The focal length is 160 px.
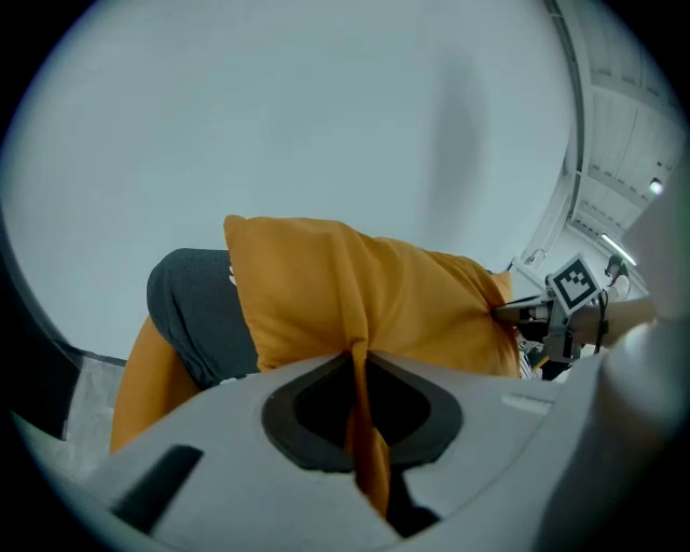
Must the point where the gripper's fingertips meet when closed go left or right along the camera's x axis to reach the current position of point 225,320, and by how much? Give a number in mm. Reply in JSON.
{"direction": "left", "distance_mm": 253}

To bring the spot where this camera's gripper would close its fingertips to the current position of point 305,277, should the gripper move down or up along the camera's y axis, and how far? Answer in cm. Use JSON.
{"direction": "up", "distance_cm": 5.2}

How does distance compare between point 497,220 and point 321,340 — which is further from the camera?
point 497,220

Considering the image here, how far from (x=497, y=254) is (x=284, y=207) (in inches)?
46.72

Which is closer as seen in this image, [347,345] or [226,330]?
[347,345]

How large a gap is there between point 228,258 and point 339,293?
28.0 cm

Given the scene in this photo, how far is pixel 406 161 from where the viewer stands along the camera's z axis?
1.034 feet

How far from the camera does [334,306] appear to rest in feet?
0.374

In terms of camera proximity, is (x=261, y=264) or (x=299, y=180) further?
(x=299, y=180)

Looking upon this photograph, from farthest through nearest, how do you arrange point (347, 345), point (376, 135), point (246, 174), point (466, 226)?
point (466, 226) → point (376, 135) → point (246, 174) → point (347, 345)

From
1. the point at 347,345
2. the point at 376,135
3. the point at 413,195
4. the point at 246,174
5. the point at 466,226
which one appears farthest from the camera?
the point at 466,226

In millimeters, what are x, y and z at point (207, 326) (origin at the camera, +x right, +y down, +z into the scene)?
(-282, 103, 259)

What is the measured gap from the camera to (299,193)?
0.286 metres

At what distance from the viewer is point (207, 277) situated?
0.250m

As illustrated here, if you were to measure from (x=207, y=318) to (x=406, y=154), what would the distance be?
1.785 ft

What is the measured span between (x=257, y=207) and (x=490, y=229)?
0.909m

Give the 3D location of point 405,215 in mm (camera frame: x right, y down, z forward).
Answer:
(152, -159, 405)

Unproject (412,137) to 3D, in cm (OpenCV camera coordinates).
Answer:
(14.1, -30.5, 28.3)

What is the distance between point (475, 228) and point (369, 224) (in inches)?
20.26

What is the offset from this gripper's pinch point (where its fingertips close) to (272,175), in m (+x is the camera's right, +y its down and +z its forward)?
(-0.144, -0.231, 0.138)

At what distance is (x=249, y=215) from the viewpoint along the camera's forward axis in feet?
0.896

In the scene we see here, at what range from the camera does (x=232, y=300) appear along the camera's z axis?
0.895 feet

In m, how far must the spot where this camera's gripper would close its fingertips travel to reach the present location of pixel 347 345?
0.009

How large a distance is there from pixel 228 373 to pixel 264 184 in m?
0.448

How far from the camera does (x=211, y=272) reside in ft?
0.834

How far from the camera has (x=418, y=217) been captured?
425 mm

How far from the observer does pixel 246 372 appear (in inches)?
13.48
